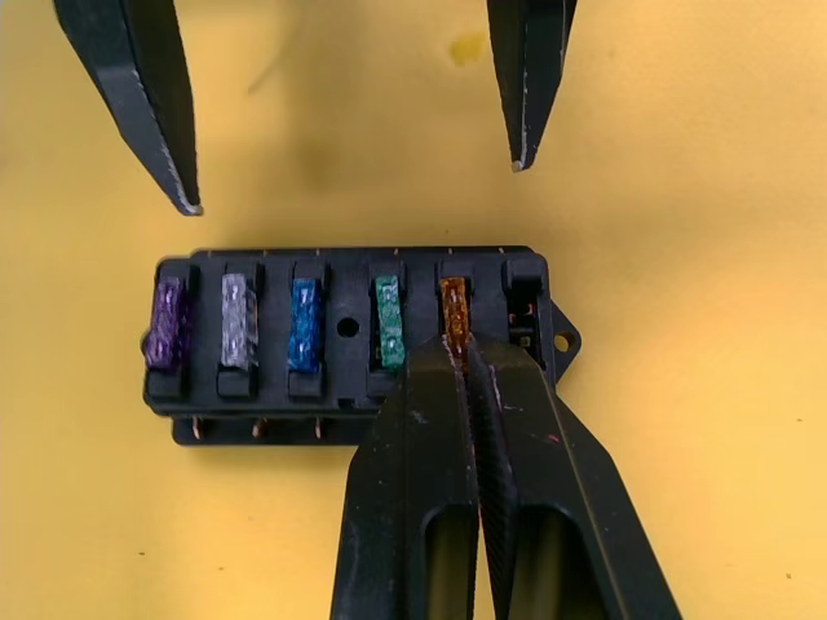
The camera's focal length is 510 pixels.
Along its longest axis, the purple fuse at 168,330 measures two centimetres.
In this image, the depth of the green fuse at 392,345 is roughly eleven centimetres.
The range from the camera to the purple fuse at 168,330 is ten centimetres.
